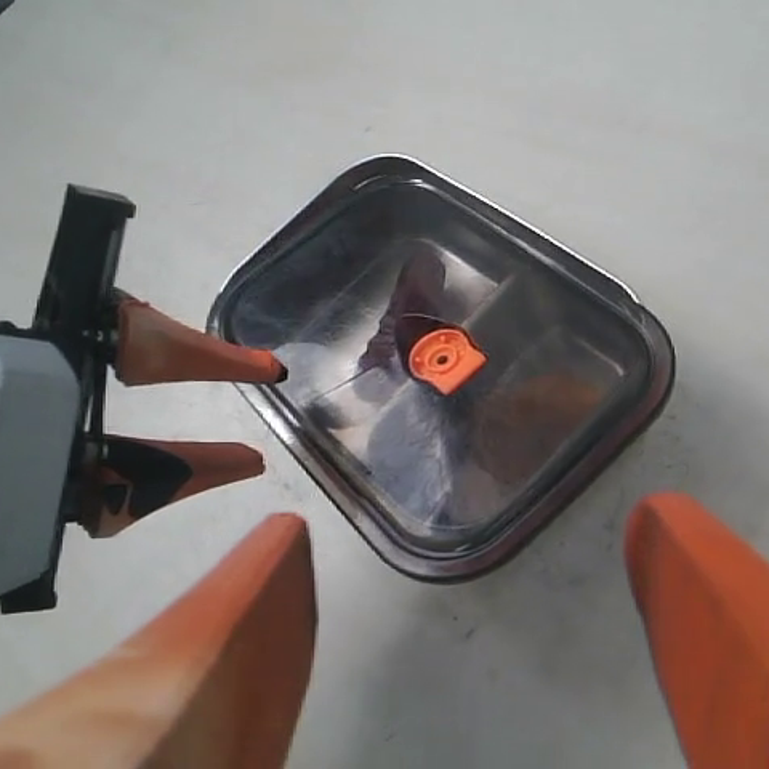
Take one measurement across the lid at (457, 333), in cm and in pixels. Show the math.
True size ≈ 16.5 cm
Edges: (310, 472), (553, 244)
Size in pixels = √((553 − 310)² + (472 − 244)²) = 333 px
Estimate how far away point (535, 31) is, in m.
0.589
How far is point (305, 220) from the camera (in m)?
0.474
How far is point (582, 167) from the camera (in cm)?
50.6
